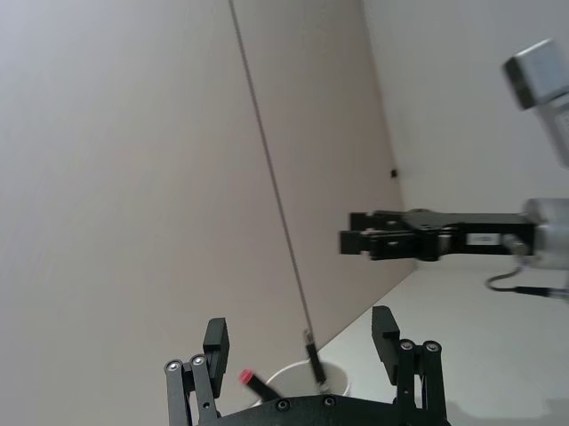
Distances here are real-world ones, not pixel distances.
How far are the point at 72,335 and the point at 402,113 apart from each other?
75.7 centimetres

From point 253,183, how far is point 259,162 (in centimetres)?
3.5

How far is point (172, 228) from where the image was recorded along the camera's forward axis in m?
0.45

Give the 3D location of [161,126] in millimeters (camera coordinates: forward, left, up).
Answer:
(449, 160, 104)

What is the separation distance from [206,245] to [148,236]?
0.08m

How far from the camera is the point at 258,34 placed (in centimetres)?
57.0

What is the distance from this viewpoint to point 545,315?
62.1 centimetres

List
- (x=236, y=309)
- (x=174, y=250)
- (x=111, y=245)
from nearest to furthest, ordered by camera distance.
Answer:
(x=111, y=245) → (x=174, y=250) → (x=236, y=309)

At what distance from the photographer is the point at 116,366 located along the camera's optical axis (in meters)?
0.39

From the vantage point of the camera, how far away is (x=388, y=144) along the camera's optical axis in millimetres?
836

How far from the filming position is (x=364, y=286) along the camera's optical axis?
28.80 inches

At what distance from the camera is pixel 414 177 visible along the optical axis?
0.83 metres

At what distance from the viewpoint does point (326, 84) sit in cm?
68.8

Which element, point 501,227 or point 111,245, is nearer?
point 501,227

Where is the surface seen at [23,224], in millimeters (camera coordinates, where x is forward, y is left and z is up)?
(341, 258, -17)

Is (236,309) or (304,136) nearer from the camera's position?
(236,309)

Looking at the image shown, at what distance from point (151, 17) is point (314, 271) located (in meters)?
0.46

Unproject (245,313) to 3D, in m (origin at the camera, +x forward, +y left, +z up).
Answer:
(0.518, 0.059, -0.157)

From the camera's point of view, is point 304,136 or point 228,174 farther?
point 304,136

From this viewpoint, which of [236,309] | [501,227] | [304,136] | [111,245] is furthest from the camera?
[304,136]

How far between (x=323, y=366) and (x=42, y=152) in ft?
1.19

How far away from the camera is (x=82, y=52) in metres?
0.39

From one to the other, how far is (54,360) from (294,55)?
56.9 cm
